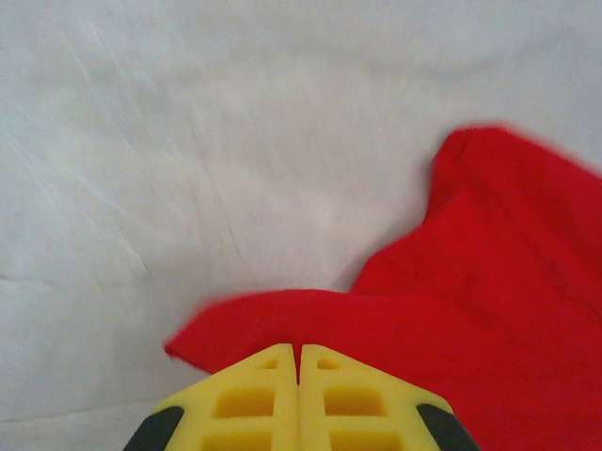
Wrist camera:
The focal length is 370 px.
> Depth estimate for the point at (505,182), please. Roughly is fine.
21 cm
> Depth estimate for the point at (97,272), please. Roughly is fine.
15 cm
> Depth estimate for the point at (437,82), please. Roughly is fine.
22 cm
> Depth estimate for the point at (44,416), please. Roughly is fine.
14 cm
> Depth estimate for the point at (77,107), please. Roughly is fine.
16 cm
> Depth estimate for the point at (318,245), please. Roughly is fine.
18 cm
